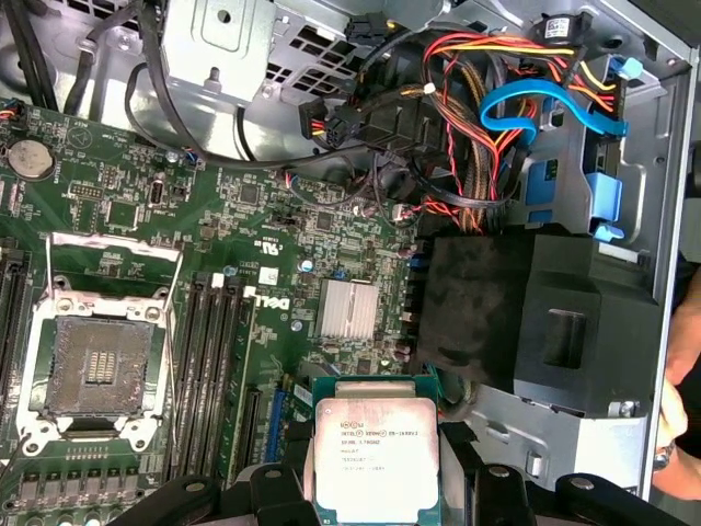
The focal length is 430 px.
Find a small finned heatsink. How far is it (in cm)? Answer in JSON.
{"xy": [353, 306], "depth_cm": 32.7}
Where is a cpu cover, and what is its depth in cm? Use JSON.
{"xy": [108, 242], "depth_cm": 25.8}
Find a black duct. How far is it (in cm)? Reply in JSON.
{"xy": [526, 330], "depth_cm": 25.5}
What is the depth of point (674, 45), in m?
0.267
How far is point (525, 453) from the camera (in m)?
0.269
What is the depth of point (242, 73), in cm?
21.2
